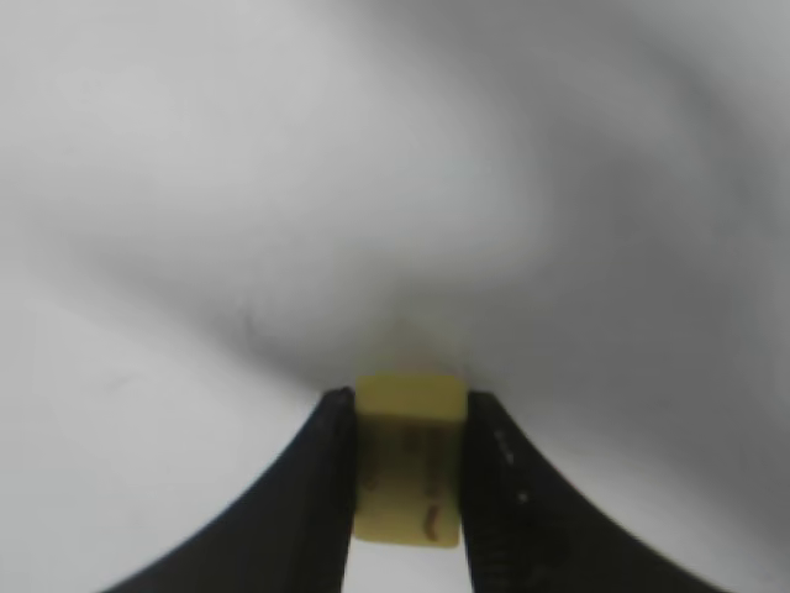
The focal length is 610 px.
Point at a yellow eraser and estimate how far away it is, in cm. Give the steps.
Pixel: (409, 458)
Edges: (409, 544), (412, 373)
Size in pixels = √((412 - 409)² + (544 - 373)²) = 171 px
Physical size ≈ 3.3 cm
Distance from the camera = focal length × physical size / size in pixels = 610 × 3.3 / 171 = 11.8 cm
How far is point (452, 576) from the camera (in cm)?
16.1
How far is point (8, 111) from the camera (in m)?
0.111
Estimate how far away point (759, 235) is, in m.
0.114
